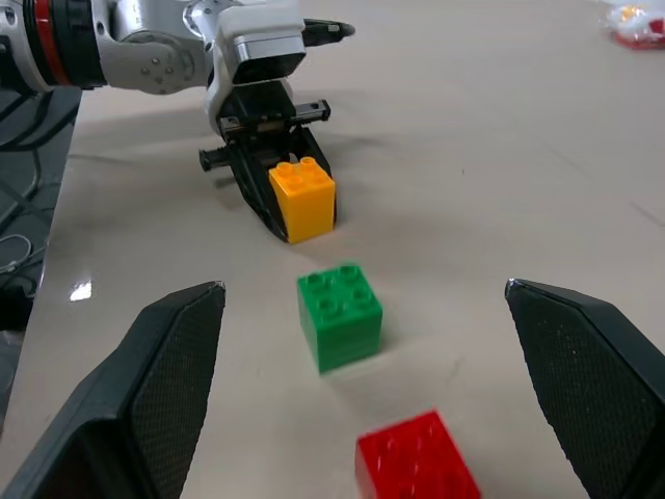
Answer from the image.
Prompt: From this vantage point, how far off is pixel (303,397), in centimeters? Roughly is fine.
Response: 19

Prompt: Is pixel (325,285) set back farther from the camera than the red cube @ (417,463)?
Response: Yes

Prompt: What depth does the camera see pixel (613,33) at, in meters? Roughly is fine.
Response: 0.56

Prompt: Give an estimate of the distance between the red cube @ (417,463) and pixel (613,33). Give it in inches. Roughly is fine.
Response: 26

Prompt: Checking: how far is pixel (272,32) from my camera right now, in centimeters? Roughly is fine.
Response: 22

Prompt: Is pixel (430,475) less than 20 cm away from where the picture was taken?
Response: Yes

